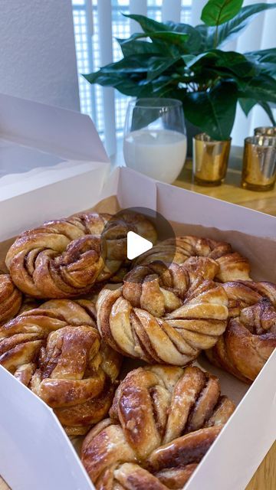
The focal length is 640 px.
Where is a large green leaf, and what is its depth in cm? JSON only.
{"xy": [170, 27], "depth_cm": 92.1}
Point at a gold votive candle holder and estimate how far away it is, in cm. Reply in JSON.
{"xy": [209, 159], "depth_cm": 84.5}
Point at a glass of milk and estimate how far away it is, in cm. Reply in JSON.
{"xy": [156, 138], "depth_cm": 81.2}
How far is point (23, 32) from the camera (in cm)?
83.7
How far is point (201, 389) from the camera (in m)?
0.540
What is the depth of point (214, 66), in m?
0.848
